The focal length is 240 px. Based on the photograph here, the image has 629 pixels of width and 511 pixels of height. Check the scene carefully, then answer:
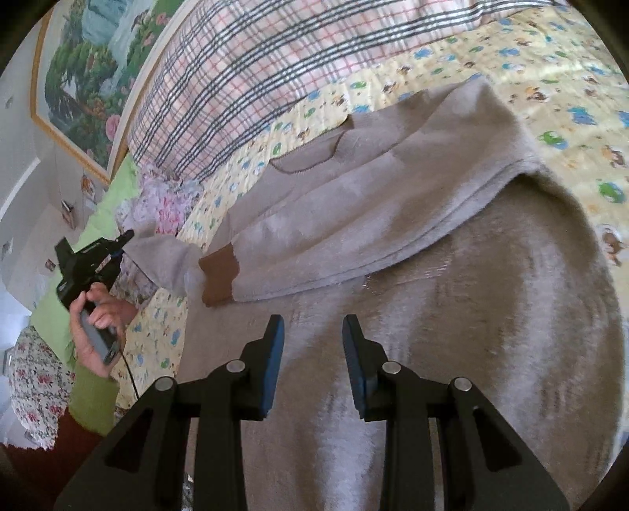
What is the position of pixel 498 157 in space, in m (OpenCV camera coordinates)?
(0.123, -0.068, 0.114)

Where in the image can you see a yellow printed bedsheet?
(510, 66)

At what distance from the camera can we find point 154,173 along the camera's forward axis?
2.170ft

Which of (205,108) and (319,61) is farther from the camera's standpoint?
(205,108)

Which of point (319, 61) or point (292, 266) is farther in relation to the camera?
point (319, 61)

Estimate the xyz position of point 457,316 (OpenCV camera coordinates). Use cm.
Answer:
(8.4, 3.3, 12.0)

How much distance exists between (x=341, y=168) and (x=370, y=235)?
134 millimetres

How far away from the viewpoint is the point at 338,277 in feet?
0.652

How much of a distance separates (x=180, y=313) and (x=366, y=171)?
1.321 feet

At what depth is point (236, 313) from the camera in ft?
0.910

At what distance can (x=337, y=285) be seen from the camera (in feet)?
0.672

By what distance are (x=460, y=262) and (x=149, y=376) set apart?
0.532 metres

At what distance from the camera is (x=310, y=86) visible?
1.336ft

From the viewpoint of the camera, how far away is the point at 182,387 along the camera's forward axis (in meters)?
0.070

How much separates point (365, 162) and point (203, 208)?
0.464 meters

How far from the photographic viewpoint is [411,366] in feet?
0.415

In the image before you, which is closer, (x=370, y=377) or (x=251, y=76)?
(x=370, y=377)

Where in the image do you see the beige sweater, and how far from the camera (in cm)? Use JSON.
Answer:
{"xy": [452, 314], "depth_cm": 12.3}

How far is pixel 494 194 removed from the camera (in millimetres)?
121

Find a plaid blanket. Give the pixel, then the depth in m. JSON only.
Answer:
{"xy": [275, 58], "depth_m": 0.357}
